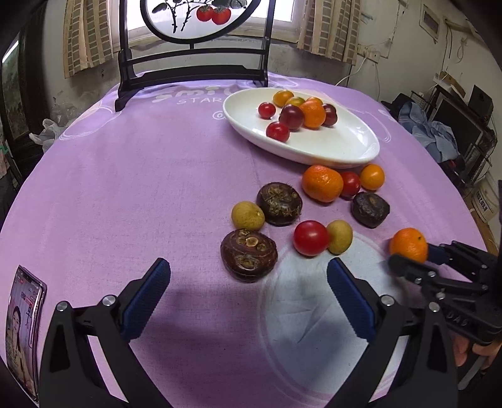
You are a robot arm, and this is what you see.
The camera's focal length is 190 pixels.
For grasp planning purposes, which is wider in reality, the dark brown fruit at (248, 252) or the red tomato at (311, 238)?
the dark brown fruit
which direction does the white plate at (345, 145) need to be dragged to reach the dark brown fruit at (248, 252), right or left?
left
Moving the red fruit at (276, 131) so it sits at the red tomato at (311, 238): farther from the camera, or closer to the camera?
closer
